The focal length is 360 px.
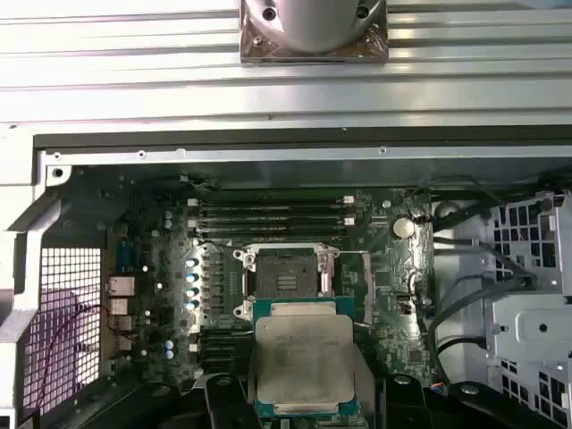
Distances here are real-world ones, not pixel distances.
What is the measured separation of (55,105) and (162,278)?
0.741 feet

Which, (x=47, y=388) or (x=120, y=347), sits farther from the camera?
(x=120, y=347)

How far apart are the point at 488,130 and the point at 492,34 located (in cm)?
25.9

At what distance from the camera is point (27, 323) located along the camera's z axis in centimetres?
20.8

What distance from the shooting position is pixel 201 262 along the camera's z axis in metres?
0.345

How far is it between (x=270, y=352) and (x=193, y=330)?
0.684 feet

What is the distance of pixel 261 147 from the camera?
20.2 cm

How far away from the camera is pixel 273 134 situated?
0.201 metres

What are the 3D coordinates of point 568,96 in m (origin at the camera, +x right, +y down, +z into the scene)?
(0.302, -0.130, 0.372)

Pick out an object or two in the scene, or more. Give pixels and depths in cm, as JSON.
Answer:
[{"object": "motherboard", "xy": [386, 273], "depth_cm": 34.1}, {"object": "cpu", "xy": [304, 366], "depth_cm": 15.4}]

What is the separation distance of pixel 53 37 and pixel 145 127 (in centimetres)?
14.5

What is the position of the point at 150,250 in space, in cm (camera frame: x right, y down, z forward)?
(-13.1, 3.2, 34.7)

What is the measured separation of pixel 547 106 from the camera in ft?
1.218

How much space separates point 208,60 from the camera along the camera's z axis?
0.386 m

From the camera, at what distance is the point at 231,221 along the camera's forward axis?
0.346m

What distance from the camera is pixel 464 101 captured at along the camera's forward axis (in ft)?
1.230

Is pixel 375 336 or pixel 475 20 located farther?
pixel 475 20
